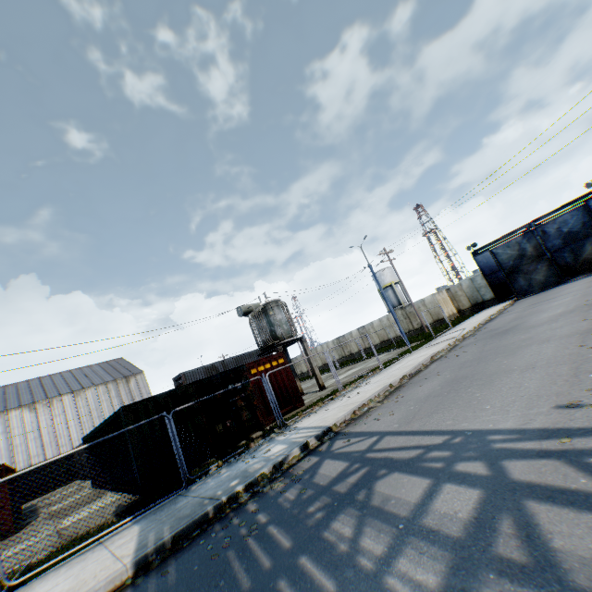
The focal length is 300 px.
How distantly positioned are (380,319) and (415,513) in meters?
34.7

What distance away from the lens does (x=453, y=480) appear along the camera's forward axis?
392 centimetres

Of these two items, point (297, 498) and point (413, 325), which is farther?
point (413, 325)

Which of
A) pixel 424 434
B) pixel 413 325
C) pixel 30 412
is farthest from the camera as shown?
pixel 30 412

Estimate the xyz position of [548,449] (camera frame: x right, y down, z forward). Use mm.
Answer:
(3200, 1943, 3758)

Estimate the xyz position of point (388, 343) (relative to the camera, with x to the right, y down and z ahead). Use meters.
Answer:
(11.41, 5.90, 36.69)

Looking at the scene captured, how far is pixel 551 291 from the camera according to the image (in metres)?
22.9

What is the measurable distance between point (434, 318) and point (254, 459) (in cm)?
2897

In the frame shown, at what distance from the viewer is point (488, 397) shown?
20.9ft

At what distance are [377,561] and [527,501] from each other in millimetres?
1657

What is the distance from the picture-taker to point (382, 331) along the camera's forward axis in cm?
3706

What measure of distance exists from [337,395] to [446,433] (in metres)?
8.20

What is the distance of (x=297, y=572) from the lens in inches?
135

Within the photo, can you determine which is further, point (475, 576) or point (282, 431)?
point (282, 431)

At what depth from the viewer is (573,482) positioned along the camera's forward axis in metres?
3.04

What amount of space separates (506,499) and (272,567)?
2866 millimetres

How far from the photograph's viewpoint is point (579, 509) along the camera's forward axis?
270 cm

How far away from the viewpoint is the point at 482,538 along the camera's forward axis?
9.23ft

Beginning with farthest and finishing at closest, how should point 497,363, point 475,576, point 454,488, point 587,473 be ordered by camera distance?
1. point 497,363
2. point 454,488
3. point 587,473
4. point 475,576

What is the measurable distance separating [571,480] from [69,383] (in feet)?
201

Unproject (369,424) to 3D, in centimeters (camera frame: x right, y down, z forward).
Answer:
(200, 349, 805)

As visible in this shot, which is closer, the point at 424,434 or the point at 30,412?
the point at 424,434

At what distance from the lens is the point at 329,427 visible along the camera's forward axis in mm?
8812
